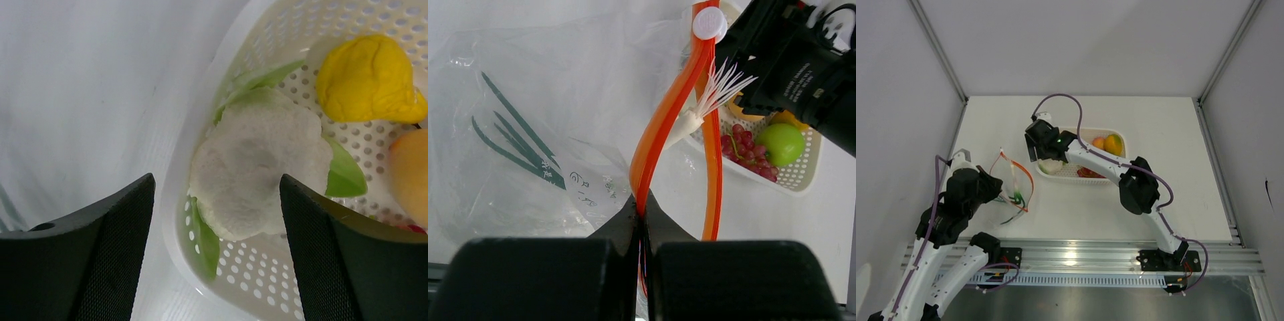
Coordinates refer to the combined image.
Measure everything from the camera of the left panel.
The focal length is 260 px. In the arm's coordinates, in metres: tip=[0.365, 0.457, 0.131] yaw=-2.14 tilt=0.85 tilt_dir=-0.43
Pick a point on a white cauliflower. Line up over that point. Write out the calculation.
White cauliflower: at (257, 167)
Where the gripper would land: (219, 187)
Error right in the image ≈ 0.024 m
Error up in the image ≈ 0.013 m
Image right, in the arm's axes = (cos(yaw), sin(yaw)) = (cos(-2.14), sin(-2.14)) = (-0.539, -0.842)
Image up, in the arm's axes = (-sin(yaw), cos(yaw)) = (0.842, -0.539)
Move = error right * image right + error up * image up = 0.024 * (-0.539, -0.842) + 0.013 * (0.842, -0.539) = (-0.002, -0.027) m
Goal = tip + move = (0.365, 0.457) + (-0.002, -0.027) = (0.363, 0.430) m
Distance to move = sqrt((-0.002)^2 + (-0.027)^2) = 0.027 m
Lined up already (within 0.02 m)? 0.027 >= 0.02, so no
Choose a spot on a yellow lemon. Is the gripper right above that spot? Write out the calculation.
Yellow lemon: at (368, 77)
Where the gripper would land: (219, 187)
Error right in the image ≈ 0.098 m
Error up in the image ≈ 0.072 m
Image right, in the arm's axes = (cos(yaw), sin(yaw)) = (cos(-2.14), sin(-2.14)) = (-0.539, -0.842)
Image up, in the arm's axes = (-sin(yaw), cos(yaw)) = (0.842, -0.539)
Move = error right * image right + error up * image up = 0.098 * (-0.539, -0.842) + 0.072 * (0.842, -0.539) = (0.008, -0.121) m
Goal = tip + move = (0.365, 0.457) + (0.008, -0.121) = (0.373, 0.336) m
Distance to move = sqrt(0.008^2 + (-0.121)^2) = 0.121 m
Lined up (within 0.02 m)? 0.121 >= 0.02, so no
